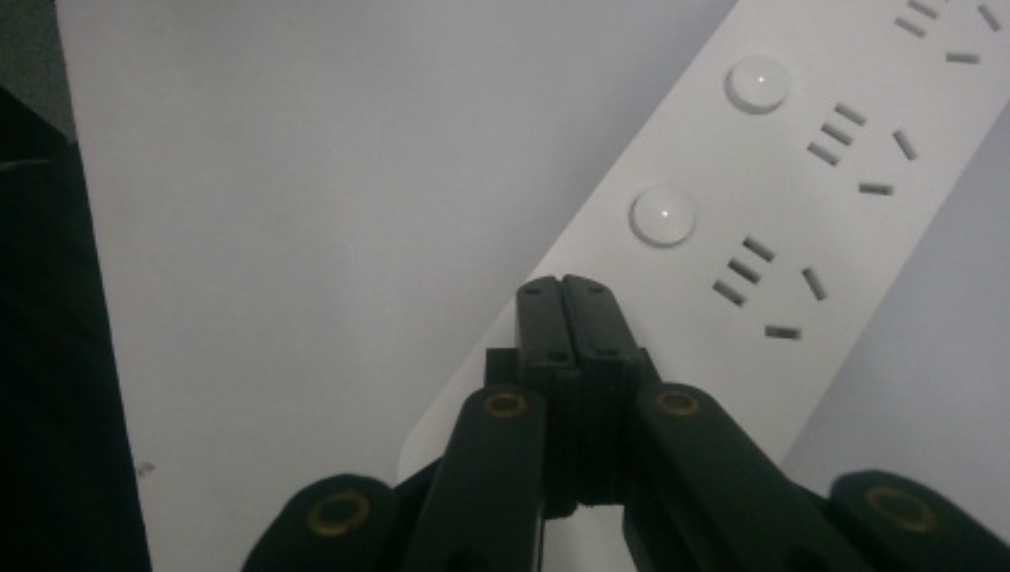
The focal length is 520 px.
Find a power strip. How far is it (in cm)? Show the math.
Position in the image: (749, 225)
Endpoints: (684, 75), (912, 247)
Size in pixels = sqrt((912 - 684)^2 + (247 - 75)^2) = 286 px
Actual size: about 6.7 cm
Depth = focal length * actual size / size in pixels = 520 * 6.7 / 286 = 12.2 cm
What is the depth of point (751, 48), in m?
0.13
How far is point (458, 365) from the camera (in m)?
0.15
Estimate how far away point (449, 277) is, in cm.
15.4
